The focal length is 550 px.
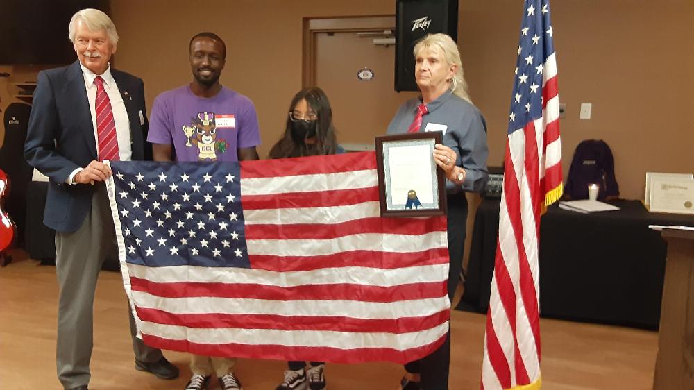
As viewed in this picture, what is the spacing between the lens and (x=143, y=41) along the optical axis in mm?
5301

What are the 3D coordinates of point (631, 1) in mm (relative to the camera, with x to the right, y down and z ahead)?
(2072, -1414, 4008)

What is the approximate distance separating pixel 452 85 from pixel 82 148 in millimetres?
1549

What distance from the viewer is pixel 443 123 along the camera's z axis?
6.86 ft

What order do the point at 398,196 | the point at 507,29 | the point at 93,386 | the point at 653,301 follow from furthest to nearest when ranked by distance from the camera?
1. the point at 507,29
2. the point at 653,301
3. the point at 93,386
4. the point at 398,196

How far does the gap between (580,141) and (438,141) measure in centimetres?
273

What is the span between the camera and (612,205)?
386 centimetres

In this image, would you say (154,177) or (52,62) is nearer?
(154,177)

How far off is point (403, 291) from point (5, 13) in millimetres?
4571

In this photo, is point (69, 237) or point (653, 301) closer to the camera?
point (69, 237)

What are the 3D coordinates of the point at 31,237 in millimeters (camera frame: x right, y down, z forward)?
(-2685, 363, 4680)

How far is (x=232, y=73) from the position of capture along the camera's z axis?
5.07 metres

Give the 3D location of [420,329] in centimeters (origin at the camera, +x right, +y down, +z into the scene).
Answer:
(28, 51, 209)

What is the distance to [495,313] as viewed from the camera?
208 centimetres

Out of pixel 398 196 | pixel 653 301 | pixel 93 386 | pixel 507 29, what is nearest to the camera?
pixel 398 196

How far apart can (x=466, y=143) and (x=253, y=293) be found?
1036 mm

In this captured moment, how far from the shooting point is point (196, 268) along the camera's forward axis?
2.27 metres

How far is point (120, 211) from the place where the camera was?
2293mm

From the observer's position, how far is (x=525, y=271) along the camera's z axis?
6.61ft

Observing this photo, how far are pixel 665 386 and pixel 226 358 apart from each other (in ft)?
6.02

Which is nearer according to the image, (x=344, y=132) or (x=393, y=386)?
(x=393, y=386)

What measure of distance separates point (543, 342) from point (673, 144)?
76.1 inches

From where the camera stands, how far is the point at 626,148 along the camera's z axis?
4.15 m
